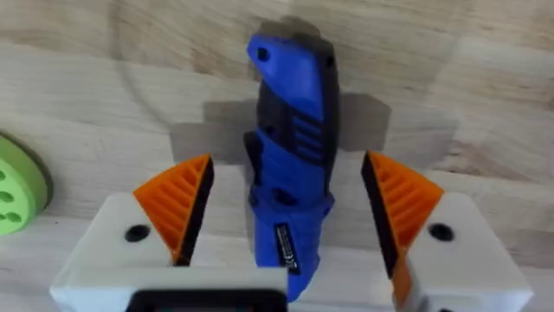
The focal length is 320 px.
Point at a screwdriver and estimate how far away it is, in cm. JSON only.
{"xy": [294, 95], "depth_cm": 15.9}
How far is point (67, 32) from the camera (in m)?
0.177
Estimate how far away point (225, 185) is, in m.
0.235
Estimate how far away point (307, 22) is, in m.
0.175
